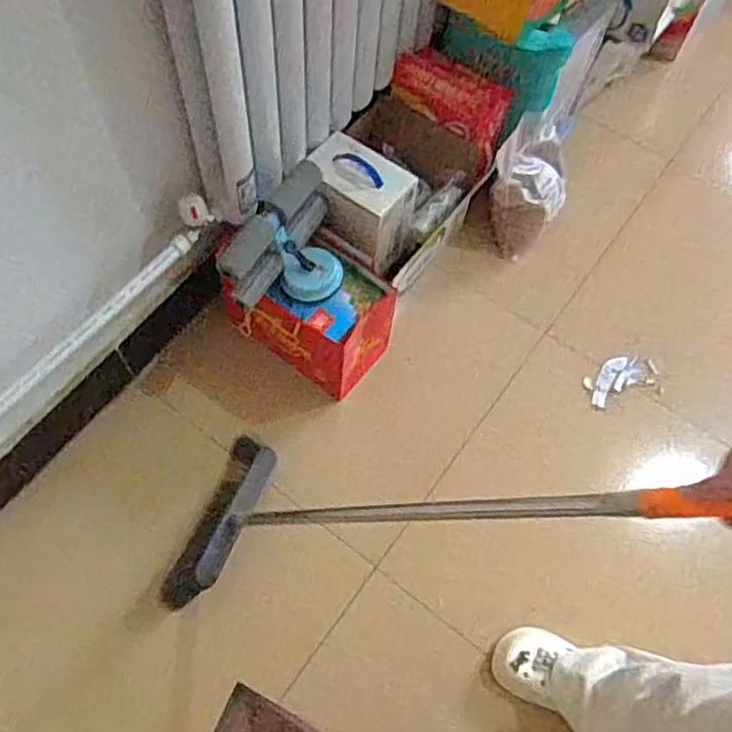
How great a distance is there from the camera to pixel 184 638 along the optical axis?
1063 millimetres

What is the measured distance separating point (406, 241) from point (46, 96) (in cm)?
71.2

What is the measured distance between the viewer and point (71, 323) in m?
1.035

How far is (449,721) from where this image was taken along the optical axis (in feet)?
3.466

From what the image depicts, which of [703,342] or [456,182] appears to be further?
[703,342]

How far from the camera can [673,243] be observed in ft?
5.294

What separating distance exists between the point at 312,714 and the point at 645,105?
161.0cm

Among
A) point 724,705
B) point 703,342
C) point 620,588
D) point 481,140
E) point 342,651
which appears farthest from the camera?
point 703,342

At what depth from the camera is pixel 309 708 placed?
39.85 inches

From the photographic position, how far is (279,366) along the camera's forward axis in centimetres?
129.6

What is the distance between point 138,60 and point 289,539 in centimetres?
79.3

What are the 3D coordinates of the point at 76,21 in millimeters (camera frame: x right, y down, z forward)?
(-347, -413, 774)

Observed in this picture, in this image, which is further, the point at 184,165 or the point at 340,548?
the point at 340,548

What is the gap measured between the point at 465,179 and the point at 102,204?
28.99 inches

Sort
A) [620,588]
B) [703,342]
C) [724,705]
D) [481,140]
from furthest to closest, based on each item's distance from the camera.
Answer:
[703,342]
[481,140]
[620,588]
[724,705]

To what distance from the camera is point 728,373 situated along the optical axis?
1501 millimetres

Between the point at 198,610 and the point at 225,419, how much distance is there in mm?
352

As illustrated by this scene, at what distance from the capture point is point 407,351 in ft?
4.530

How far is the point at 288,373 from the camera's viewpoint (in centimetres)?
130.2

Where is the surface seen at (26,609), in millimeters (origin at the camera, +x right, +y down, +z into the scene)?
(-581, 417, 1105)

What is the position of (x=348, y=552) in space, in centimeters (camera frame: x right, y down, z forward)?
(-3.2, 32.7, 117.3)

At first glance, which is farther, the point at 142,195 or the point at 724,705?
the point at 142,195

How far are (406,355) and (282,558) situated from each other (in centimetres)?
47.7
